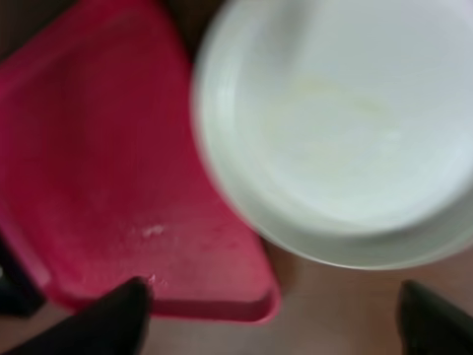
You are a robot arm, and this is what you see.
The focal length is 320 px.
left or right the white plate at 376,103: right
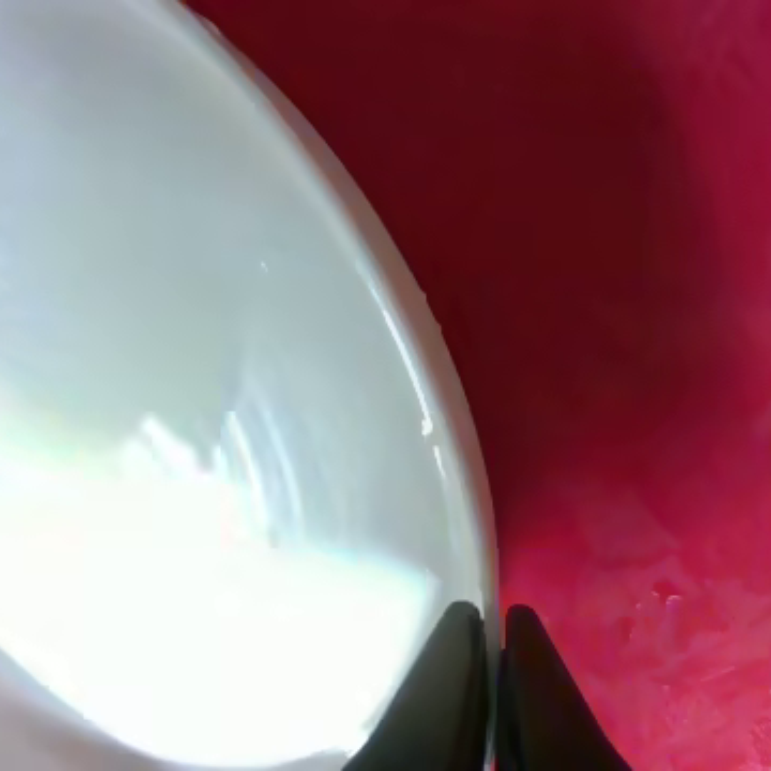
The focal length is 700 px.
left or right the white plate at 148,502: left
